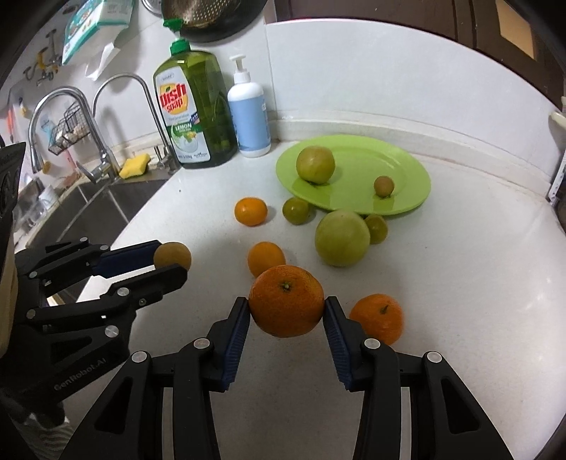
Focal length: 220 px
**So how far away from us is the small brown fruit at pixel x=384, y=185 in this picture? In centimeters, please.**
around 23.4 cm

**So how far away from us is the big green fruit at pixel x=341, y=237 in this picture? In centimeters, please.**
around 17.1 cm

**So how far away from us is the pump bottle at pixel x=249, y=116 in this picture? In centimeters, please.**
around 30.2 cm

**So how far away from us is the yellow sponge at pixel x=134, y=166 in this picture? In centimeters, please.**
around 43.8 cm

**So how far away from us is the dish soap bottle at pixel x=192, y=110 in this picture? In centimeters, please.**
around 27.3 cm

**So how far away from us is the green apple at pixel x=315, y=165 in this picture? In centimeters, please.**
around 24.7 cm

